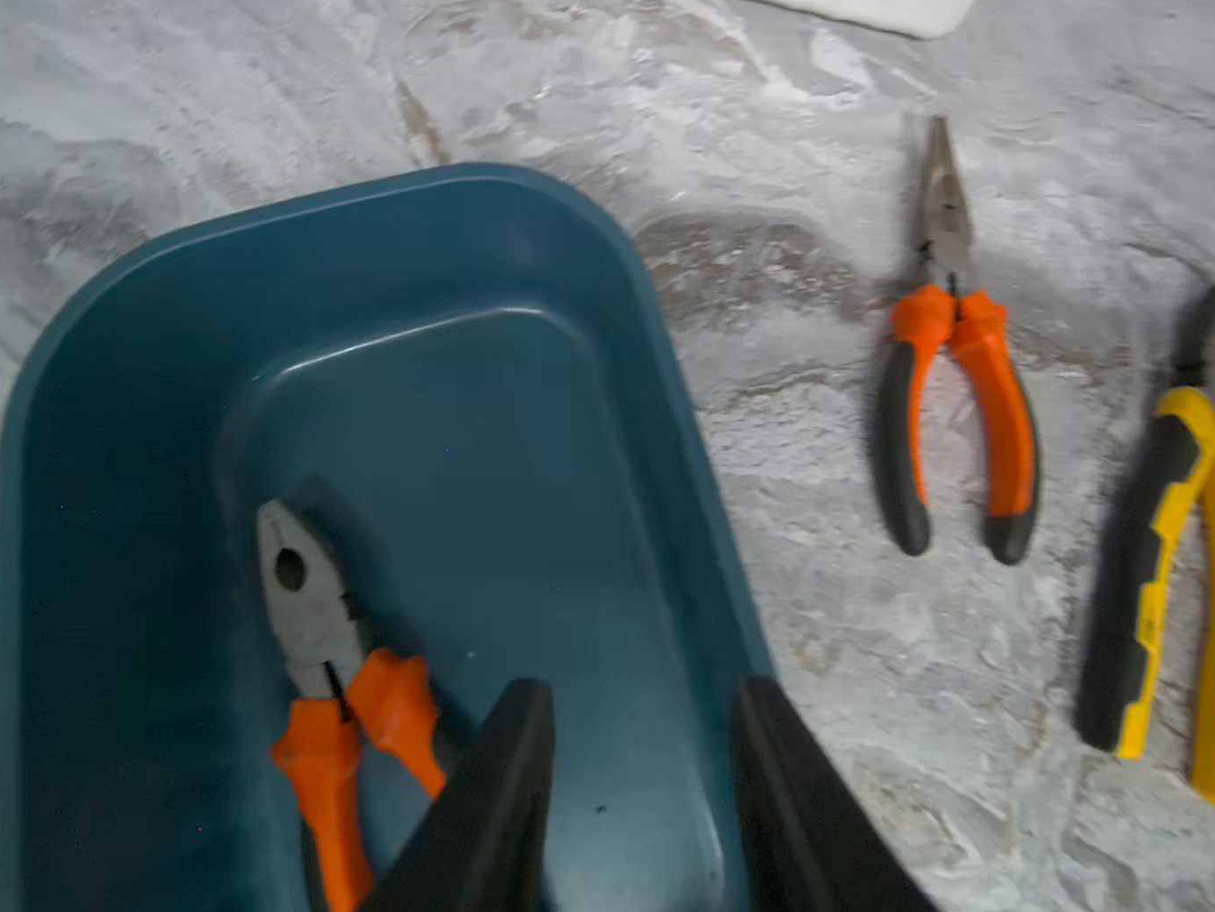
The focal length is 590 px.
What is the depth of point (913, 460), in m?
0.203
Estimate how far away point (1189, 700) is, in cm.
20.1
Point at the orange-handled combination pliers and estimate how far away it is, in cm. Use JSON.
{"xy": [386, 704], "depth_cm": 17.5}
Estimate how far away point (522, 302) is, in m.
0.225
